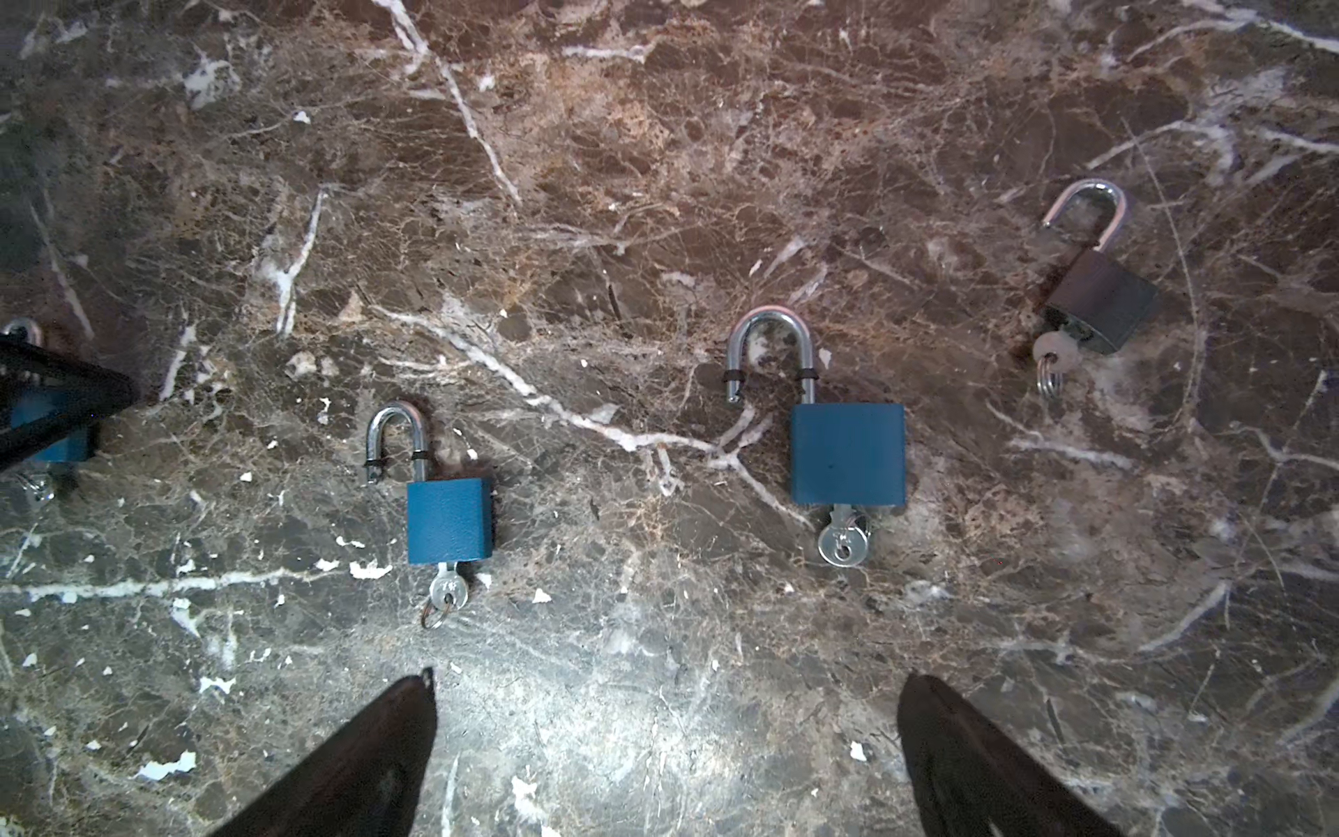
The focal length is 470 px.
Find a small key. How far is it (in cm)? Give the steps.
Location: (844, 538)
Edge pixels: (833, 564), (859, 512)
Size in the image = √((859 − 833)² + (564 − 512)²) = 58 px
Physical size ≈ 2.3 cm
Depth = focal length × physical size ÷ size in the image = 470 × 2.3 ÷ 58 = 18.6 cm
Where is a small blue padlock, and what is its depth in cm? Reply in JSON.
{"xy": [848, 440], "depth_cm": 19.0}
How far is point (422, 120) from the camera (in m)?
0.237
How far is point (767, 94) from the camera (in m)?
0.220
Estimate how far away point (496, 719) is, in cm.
21.4
